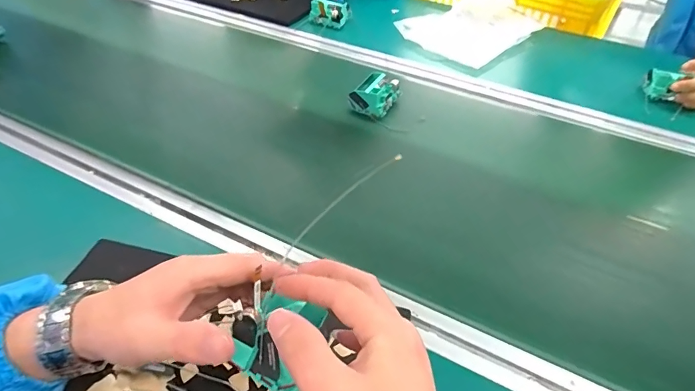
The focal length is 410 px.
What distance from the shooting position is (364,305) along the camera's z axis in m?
0.23

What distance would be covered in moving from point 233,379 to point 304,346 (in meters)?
0.16

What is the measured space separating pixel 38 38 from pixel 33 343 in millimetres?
714

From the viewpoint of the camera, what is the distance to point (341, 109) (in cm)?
63.6

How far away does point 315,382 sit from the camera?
194mm

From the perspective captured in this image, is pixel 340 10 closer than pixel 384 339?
No

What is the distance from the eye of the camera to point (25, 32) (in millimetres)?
763

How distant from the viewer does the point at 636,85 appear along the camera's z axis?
0.68 meters

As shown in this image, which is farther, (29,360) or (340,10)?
(340,10)

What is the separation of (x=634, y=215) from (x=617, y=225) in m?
0.03

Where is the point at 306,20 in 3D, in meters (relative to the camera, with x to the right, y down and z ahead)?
(-0.082, -0.352, 0.823)

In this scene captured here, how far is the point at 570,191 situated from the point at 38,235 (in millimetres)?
815

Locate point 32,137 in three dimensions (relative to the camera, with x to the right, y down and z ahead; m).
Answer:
(-0.429, -0.079, 0.559)

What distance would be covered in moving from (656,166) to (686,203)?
7.3 cm

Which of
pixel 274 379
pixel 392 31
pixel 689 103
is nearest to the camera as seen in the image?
pixel 274 379

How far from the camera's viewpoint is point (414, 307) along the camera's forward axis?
0.39 metres

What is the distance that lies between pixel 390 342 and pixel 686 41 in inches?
39.72

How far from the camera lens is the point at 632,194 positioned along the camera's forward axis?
0.69 meters

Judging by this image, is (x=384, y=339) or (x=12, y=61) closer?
(x=384, y=339)

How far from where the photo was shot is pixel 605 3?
0.83 m

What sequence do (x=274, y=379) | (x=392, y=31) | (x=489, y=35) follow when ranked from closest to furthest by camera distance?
(x=274, y=379) < (x=392, y=31) < (x=489, y=35)

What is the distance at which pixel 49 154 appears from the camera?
1.764 ft

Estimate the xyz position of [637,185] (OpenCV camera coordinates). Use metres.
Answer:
(0.489, -0.016, 0.692)
